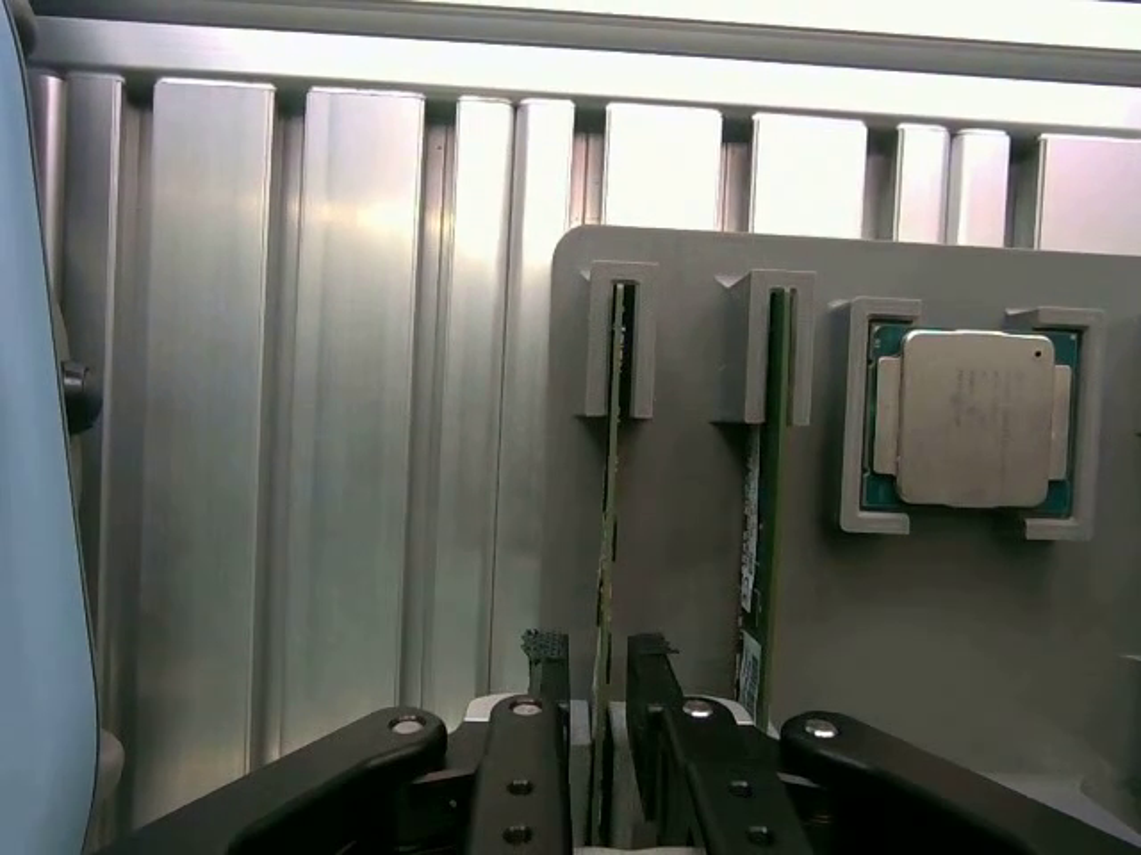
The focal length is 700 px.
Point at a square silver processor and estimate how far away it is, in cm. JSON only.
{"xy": [976, 390], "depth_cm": 17.0}
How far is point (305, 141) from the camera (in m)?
0.18
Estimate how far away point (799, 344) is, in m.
0.16
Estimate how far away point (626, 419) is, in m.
0.18
